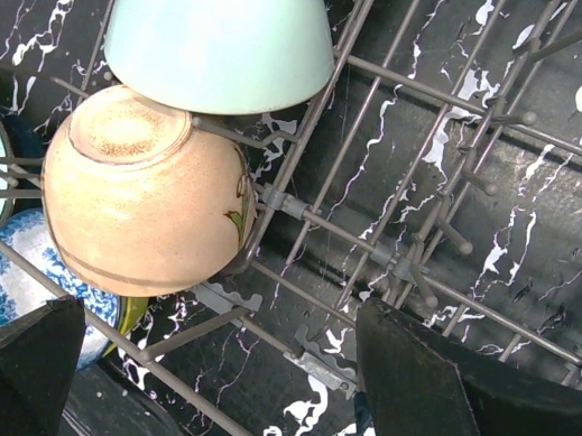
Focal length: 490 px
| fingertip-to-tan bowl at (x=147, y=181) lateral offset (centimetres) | left 3.3 |
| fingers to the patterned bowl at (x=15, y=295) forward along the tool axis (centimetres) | 13.3 |
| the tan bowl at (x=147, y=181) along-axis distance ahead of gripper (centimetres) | 7.9 |
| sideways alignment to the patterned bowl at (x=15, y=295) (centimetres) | left 16.6 |
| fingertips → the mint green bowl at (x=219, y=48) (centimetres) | 12.1 |
